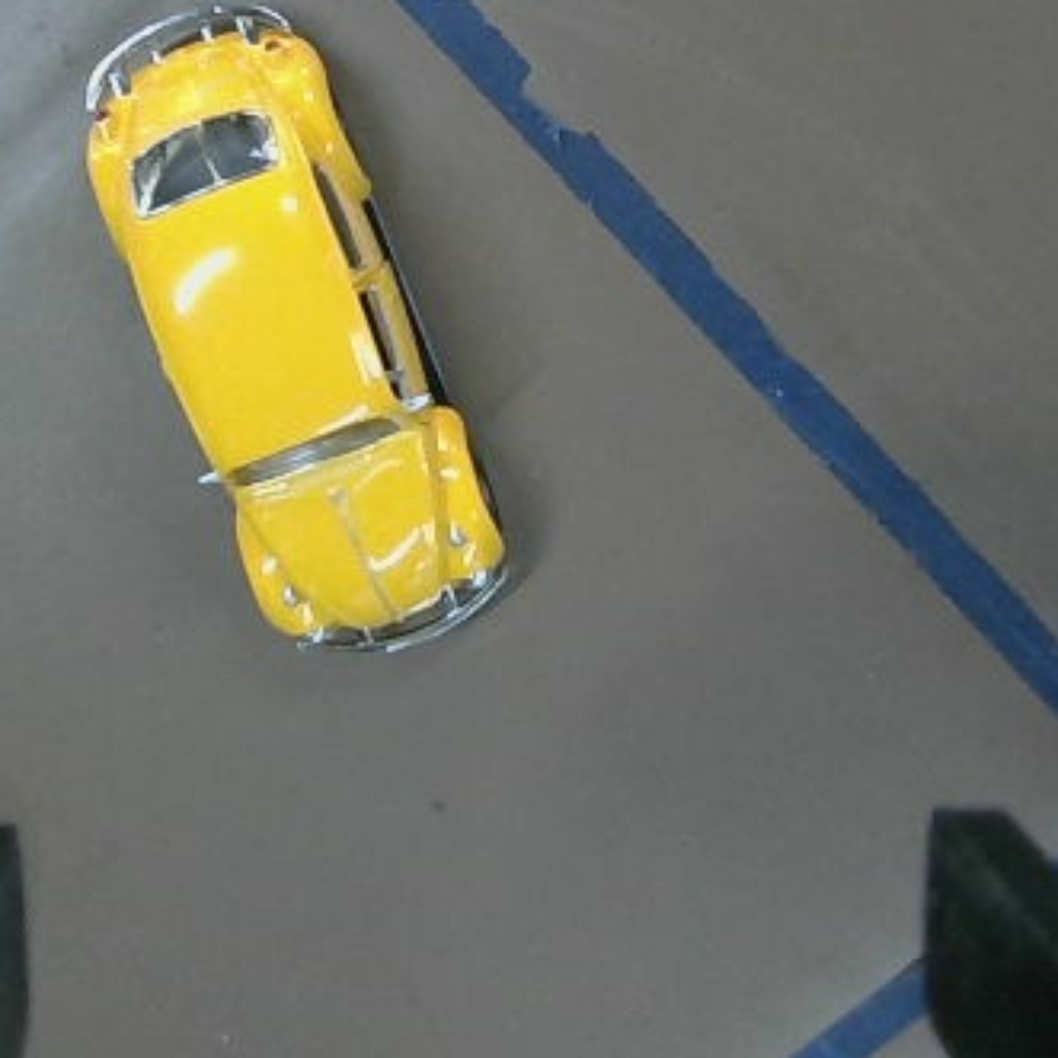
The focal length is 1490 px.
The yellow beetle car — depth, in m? 0.255 meters
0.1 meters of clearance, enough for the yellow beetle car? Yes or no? Yes
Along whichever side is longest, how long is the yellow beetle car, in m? 0.131 meters
